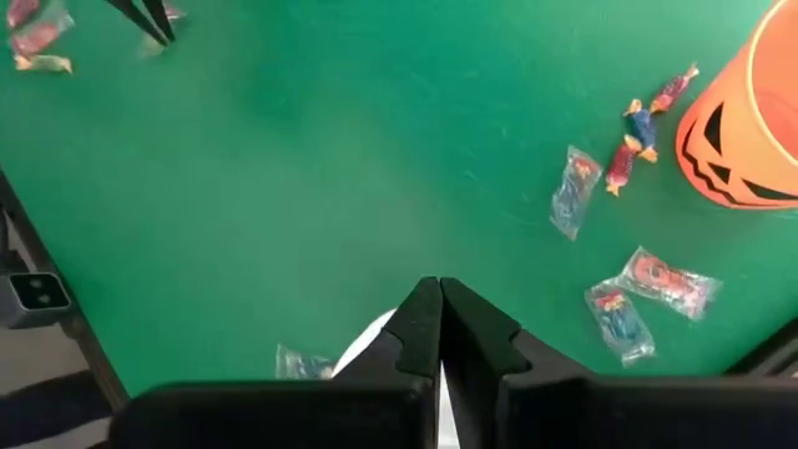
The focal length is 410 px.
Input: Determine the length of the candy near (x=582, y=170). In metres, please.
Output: 0.075 metres.
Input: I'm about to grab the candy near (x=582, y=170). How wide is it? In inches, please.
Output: 1.1 inches.
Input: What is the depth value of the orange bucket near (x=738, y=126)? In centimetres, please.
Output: 26.3 centimetres.
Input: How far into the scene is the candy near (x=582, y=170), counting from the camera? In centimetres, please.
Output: 36.6 centimetres.
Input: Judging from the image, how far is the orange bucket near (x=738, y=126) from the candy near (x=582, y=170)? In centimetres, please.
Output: 11.9 centimetres.
